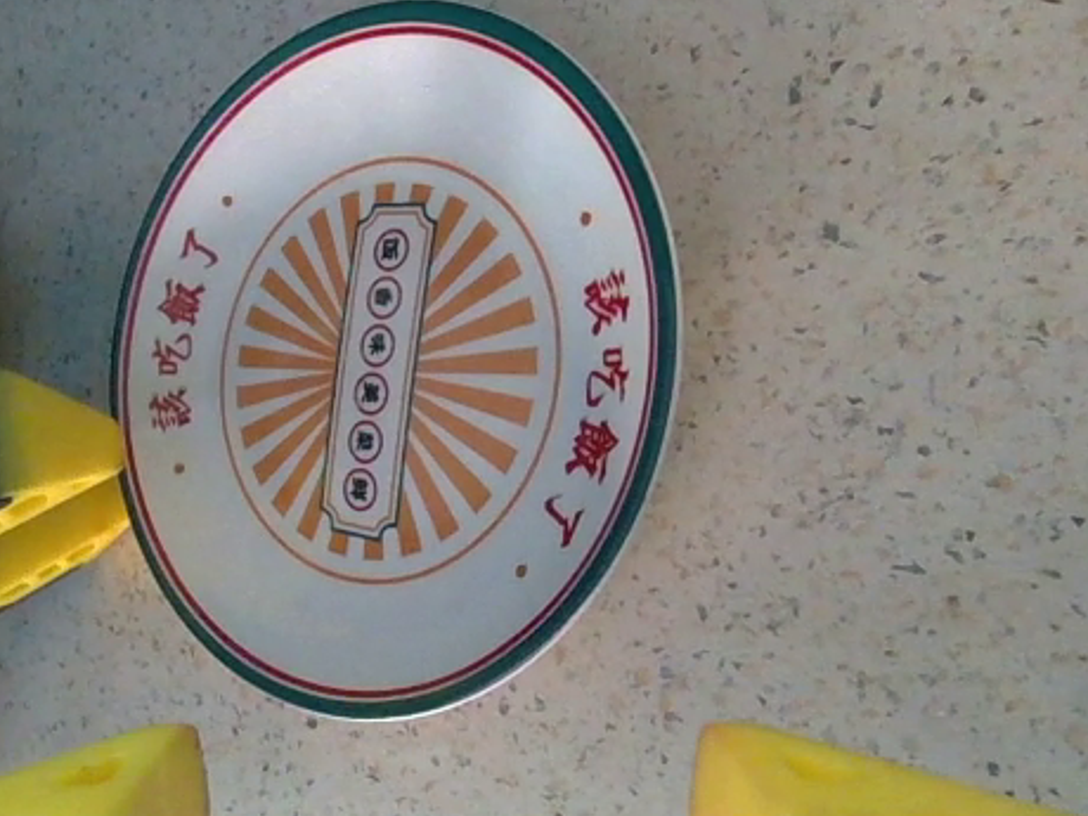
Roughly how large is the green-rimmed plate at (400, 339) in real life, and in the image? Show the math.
True size: about 17.5 cm
Edges: (283, 697), (508, 21)
Size in the image = sqrt((508 - 283)^2 + (697 - 21)^2) = 712 px
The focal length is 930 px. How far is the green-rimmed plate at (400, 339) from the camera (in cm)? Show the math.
Depth = focal length * true size / size in the image = 930 * 17.5 / 712 = 22.9 cm
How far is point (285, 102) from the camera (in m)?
0.258
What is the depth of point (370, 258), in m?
0.246
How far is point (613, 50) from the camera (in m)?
0.217
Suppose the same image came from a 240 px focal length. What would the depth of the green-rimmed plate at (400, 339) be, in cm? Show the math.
Depth = focal length * true size / size in the image = 240 * 17.5 / 712 = 5.9 cm
